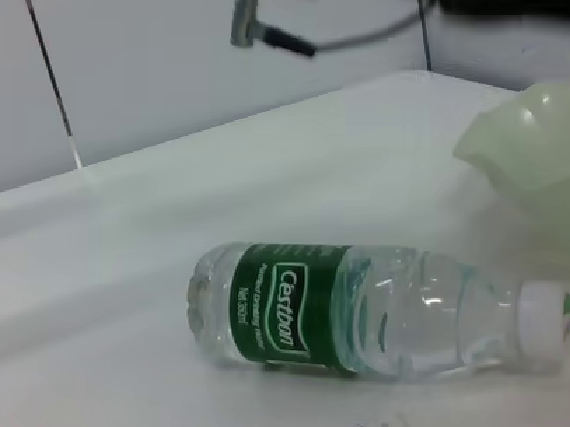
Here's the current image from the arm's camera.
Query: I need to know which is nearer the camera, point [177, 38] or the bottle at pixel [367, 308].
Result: the bottle at pixel [367, 308]
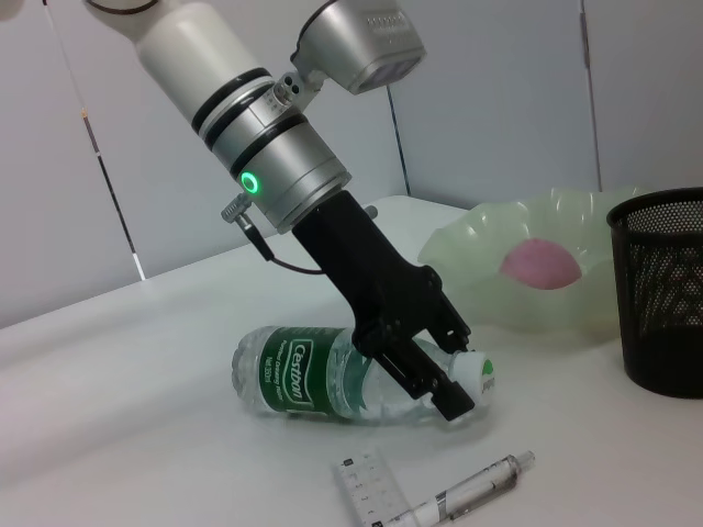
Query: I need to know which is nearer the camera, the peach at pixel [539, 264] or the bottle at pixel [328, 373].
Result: the bottle
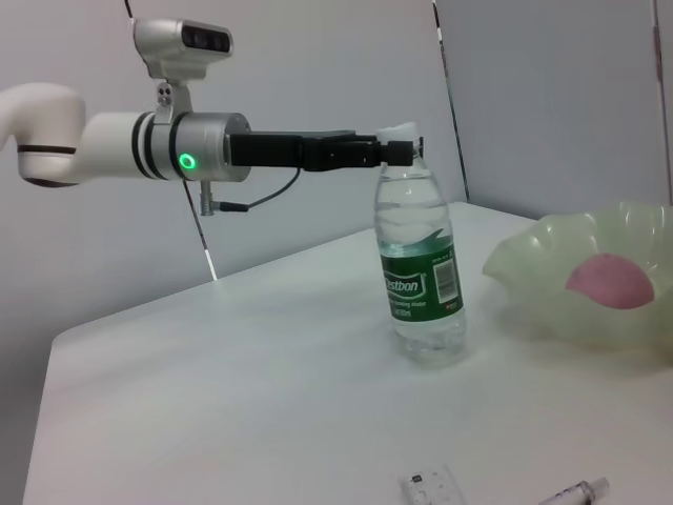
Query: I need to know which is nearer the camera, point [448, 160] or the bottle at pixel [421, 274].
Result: the bottle at pixel [421, 274]
